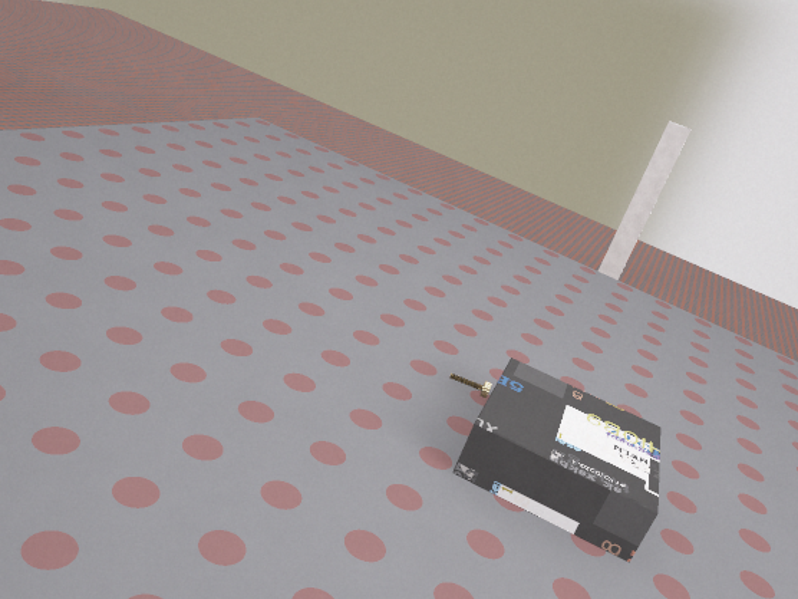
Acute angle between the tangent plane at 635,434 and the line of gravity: 90 degrees
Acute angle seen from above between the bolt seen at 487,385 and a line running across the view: 12 degrees
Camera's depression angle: 22 degrees
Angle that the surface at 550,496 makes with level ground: 90 degrees
